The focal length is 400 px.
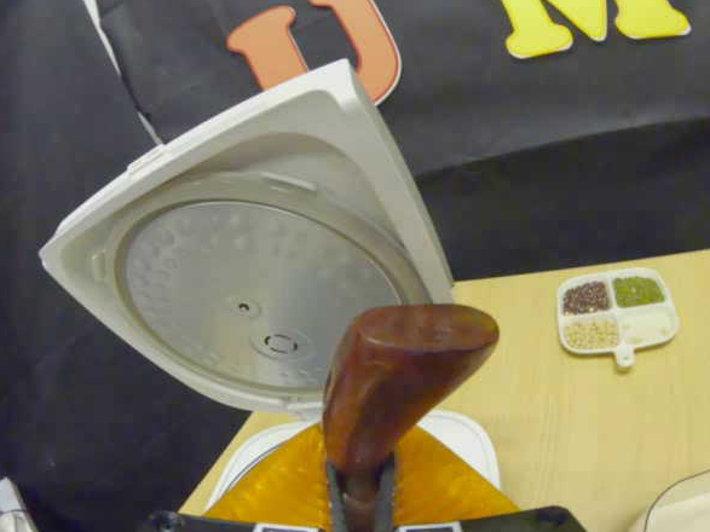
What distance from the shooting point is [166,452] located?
931 mm

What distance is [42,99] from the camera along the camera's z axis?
1.757 ft

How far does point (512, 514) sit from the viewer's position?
0.065 meters

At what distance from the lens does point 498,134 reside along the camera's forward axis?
61.2 centimetres

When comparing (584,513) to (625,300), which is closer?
(584,513)

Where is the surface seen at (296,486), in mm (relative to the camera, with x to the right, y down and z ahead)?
(-16, 70, 92)

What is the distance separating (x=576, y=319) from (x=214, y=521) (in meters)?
0.533

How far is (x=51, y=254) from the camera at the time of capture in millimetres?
195

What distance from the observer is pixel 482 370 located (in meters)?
0.493

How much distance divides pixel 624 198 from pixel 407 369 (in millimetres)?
715

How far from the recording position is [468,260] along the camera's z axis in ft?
2.462

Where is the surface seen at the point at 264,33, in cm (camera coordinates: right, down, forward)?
(-16.8, -49.4, 59.2)

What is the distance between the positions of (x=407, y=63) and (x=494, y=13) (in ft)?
0.632

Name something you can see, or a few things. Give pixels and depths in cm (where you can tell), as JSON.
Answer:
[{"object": "rice cooker", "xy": [261, 271]}, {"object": "wooden spoon", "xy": [394, 380], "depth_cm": 7.8}]

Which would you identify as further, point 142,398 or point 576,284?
point 142,398

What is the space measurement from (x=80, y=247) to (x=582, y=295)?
0.599 metres

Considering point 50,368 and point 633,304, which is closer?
point 633,304

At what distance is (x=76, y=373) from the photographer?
815 millimetres
